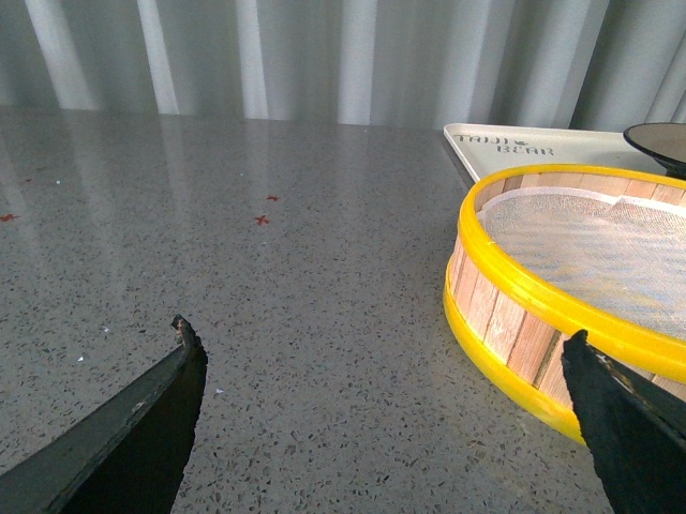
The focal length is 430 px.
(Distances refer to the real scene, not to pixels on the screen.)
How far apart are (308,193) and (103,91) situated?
1.522ft

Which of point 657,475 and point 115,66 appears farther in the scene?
point 115,66

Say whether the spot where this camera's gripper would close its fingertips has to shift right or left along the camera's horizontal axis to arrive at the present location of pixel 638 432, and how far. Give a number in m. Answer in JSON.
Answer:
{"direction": "right", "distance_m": 0.045}

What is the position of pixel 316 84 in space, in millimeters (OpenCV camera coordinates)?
(-40, -279, 662)

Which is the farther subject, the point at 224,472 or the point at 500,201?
the point at 500,201

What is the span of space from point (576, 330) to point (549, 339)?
0.051 feet

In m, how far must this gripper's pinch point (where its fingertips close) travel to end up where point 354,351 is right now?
0.15

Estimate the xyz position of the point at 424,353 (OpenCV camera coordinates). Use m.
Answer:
(0.047, 0.052, 0.246)

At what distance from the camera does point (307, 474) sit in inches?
7.11

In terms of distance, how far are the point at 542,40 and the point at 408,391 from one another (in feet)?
2.01

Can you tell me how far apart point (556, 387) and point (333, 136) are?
502mm

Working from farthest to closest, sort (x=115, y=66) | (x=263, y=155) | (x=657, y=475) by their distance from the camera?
(x=115, y=66) → (x=263, y=155) → (x=657, y=475)

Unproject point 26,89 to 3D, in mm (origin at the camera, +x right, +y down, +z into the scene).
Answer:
(-503, -277, 673)

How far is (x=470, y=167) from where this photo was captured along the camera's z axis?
19.29 inches

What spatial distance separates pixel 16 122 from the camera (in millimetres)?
625

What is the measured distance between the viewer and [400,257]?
33.8cm

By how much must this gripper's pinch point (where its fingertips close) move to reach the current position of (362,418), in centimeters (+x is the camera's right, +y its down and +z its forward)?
(0.1, 5.4, 10.5)

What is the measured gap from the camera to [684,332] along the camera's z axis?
0.751 ft

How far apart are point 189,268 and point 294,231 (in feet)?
0.31

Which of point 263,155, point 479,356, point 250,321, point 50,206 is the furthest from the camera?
point 263,155

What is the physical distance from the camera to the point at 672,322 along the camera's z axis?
23.6 cm

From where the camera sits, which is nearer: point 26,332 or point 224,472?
point 224,472

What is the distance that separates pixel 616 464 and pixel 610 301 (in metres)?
0.20

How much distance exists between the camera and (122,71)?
660mm

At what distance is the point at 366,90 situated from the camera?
2.124ft

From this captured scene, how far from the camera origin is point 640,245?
0.31 metres

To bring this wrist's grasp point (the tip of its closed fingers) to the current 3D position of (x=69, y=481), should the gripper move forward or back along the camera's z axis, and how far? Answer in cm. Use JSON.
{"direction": "back", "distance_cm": 4.3}
